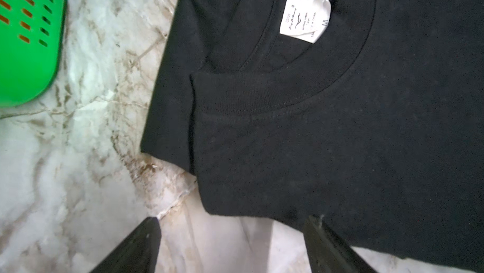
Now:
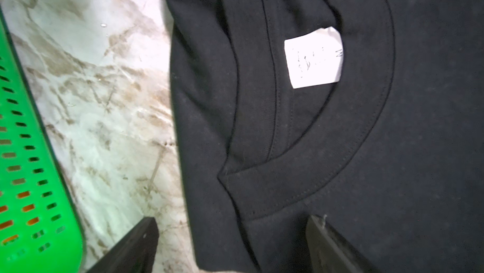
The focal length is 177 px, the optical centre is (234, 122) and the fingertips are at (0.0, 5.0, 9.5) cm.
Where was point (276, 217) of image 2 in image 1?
[224, 119]
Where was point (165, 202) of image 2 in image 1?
[141, 81]
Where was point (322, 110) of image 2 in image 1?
[294, 60]
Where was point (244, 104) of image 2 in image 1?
[235, 23]
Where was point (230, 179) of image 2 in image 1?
[199, 75]
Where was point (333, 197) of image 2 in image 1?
[276, 124]
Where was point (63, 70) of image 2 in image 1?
out of view
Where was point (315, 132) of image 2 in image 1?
[283, 71]
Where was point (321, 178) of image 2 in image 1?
[272, 104]
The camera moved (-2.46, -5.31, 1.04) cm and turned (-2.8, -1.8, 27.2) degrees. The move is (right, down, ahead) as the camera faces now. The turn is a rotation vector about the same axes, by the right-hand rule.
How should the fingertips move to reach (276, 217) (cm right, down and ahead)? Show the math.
Match in image 1: (224, 119)
Lens distortion: small
Corrected for the turn = (224, 119) rotated by (2.8, 1.8, -27.2) degrees = (227, 114)
Disparity in y = 114 - 217 = -103 px
Pixels from centre = 114 - 122 = -8 px
Depth = (focal length * move down - pixels from centre * move ahead) / disparity = (177 * (-5.31) - (-8) * 1.04) / (-103) = (-939.87 - (-8.32)) / (-103) = -931.55 / (-103) = 9.0 cm
Right of the camera: about 2.2 cm
Down from the camera: about 4.5 cm
Offset = (right, down, depth) - fingertips = (2.2, 4.5, 9.0) - (0.0, 5.0, 9.5) = (2.2, -0.5, -0.5) cm
Would the fingertips close on that exact spot? maybe
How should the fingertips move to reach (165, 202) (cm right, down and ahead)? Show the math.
Match in image 1: (141, 81)
Lens distortion: small, but non-square pixels can throw off triangulation
Depth by eye: about 12.4 cm
Right of the camera: about -4.8 cm
Down from the camera: about 5.2 cm
Offset = (right, down, depth) - fingertips = (-4.8, 5.2, 12.4) - (0.0, 5.0, 9.5) = (-4.8, 0.2, 2.9) cm
Would the fingertips close on that exact spot? no
